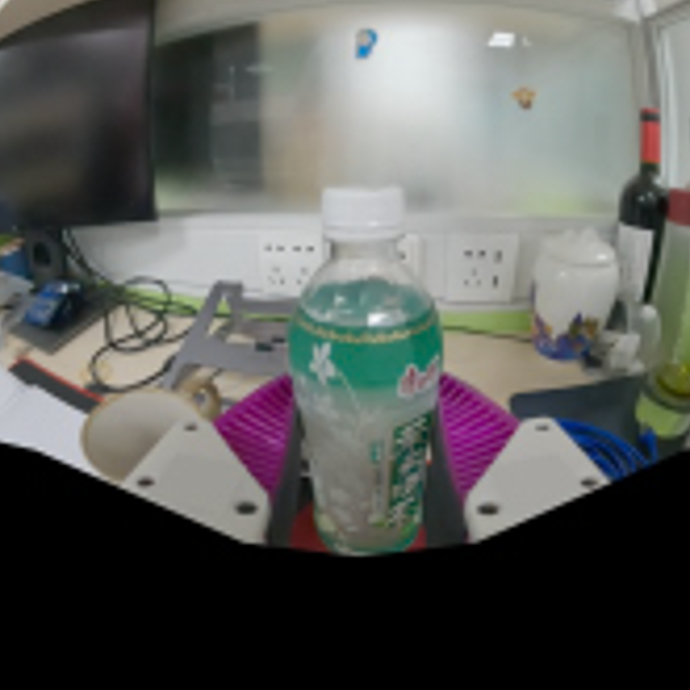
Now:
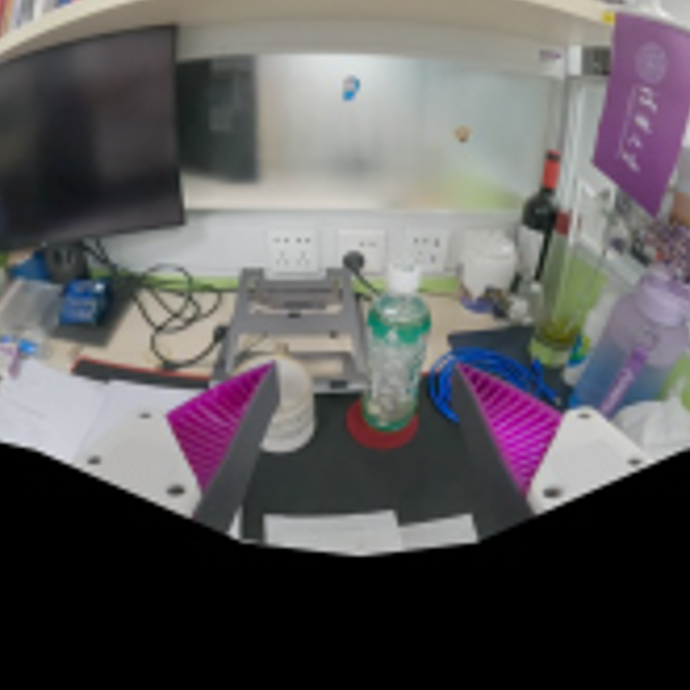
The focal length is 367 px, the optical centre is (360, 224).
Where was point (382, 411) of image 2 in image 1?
[339, 530]
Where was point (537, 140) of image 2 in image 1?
[625, 105]
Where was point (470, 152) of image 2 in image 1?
[538, 126]
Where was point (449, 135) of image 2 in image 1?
[506, 101]
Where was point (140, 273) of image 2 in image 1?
[117, 285]
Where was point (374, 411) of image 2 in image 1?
[326, 527]
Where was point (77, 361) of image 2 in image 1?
[19, 360]
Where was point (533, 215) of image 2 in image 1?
[635, 206]
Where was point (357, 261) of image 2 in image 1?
hidden
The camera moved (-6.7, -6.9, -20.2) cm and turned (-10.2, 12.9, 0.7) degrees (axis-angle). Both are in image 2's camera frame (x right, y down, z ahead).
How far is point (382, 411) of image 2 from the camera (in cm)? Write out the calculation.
Same point in image 1: (339, 530)
Lens distortion: too large to triangulate
Depth ≈ 35.9 cm
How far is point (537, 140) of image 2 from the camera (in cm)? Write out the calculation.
Same point in image 1: (625, 105)
Lens distortion: too large to triangulate
Depth ≈ 60.6 cm
